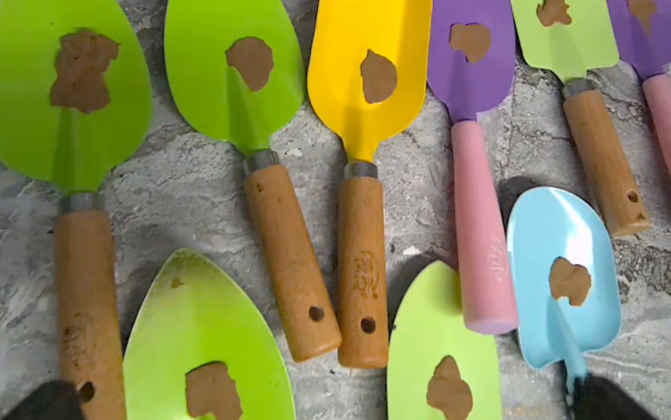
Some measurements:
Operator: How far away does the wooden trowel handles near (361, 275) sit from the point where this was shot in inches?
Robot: 9.6
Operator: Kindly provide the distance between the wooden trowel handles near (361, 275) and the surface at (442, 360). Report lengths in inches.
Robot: 2.7
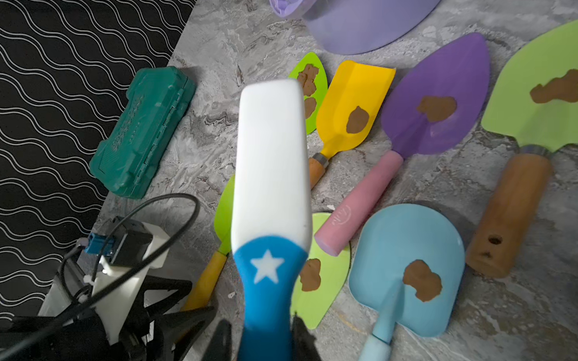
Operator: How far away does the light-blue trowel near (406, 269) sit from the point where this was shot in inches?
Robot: 8.6
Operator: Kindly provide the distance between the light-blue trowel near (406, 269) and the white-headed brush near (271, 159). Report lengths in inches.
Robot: 6.3
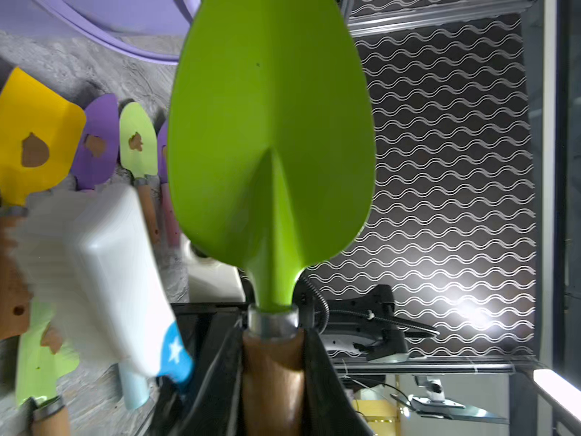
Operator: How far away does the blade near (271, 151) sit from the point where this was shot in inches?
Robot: 3.2
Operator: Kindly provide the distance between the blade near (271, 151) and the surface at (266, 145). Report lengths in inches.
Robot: 0.1
